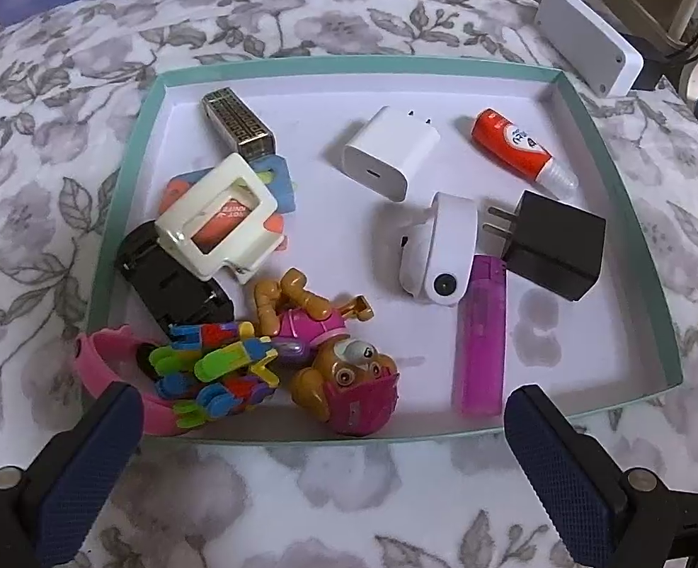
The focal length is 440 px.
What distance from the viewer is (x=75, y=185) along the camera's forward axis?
24.5cm

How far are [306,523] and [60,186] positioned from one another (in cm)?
25.8

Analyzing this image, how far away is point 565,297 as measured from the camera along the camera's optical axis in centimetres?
21.5

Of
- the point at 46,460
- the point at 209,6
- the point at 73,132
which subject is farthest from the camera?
the point at 209,6

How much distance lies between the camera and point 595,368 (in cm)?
20.0

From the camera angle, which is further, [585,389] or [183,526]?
[585,389]

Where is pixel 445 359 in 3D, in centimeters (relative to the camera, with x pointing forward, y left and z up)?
(20.3, -4.6, -3.6)

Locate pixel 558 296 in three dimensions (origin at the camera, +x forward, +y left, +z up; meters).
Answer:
(0.217, -0.113, -0.008)

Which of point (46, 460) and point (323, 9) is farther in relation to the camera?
point (323, 9)

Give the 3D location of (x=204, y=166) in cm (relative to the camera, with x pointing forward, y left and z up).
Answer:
(24.8, 8.8, 7.1)

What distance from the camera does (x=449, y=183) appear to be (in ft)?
0.81

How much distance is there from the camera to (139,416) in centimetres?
9.9

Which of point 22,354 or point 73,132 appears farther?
point 73,132

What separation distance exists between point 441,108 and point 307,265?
0.483 ft

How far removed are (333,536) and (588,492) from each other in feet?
0.44

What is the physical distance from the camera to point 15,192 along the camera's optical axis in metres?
0.24

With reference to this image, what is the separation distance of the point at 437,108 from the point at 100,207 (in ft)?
0.76

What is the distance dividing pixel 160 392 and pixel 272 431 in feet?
0.18

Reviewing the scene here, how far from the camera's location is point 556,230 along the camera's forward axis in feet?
0.66

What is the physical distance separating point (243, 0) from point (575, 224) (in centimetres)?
34.4

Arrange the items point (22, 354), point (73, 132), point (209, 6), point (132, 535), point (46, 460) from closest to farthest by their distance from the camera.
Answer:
1. point (46, 460)
2. point (132, 535)
3. point (22, 354)
4. point (73, 132)
5. point (209, 6)

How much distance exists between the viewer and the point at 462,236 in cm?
17.7

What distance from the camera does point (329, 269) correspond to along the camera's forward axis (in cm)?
22.0
